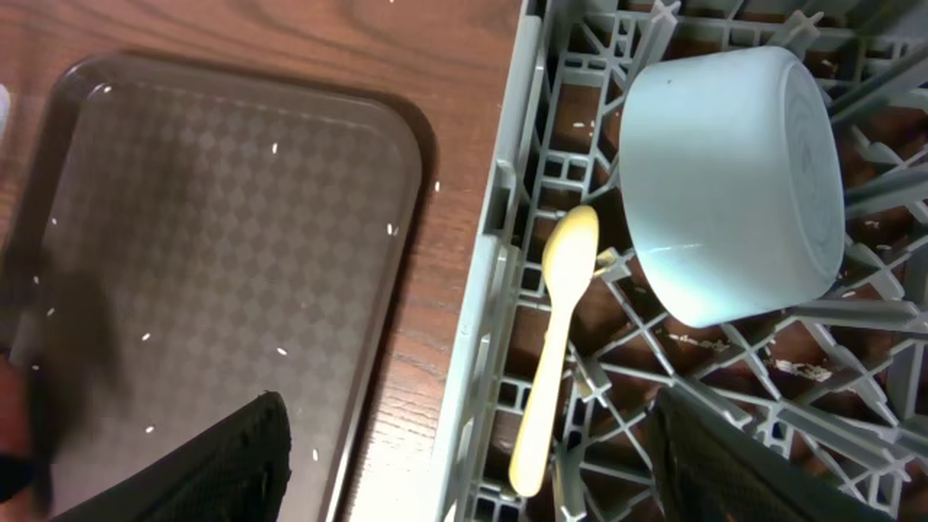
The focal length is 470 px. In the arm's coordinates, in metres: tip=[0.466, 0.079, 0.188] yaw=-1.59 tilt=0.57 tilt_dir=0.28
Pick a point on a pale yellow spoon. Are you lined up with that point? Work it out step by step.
Pale yellow spoon: pixel (569, 260)
Going straight down, the gripper lands at: (518, 354)
Offset right in the image ≈ 0.029 m
Offset up in the image ≈ 0.053 m
Image right, in the arm's axes = (cos(yaw), sin(yaw)) = (cos(-1.59), sin(-1.59)) = (-0.019, -1.000)
Image up, in the arm's axes = (-sin(yaw), cos(yaw)) = (1.000, -0.019)
Move = offset right · image right + offset up · image up = 0.029 · (-0.019, -1.000) + 0.053 · (1.000, -0.019) = (0.052, -0.030) m
Target = tip + move = (0.466, 0.079) + (0.052, -0.030) = (0.518, 0.049) m
Distance to move = √(0.052² + (-0.030)²) = 0.060 m
Lined up (within 0.02 m)? 0.060 ≥ 0.02, so no
